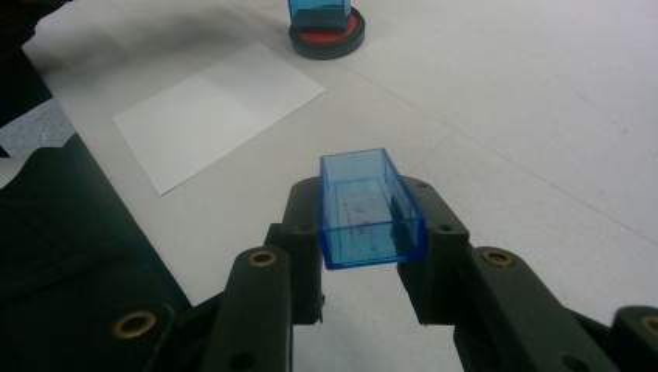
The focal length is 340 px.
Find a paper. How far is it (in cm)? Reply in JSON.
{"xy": [190, 124], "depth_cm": 26.7}
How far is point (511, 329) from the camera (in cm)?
5.2
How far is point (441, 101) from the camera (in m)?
0.25
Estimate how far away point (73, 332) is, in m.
0.19
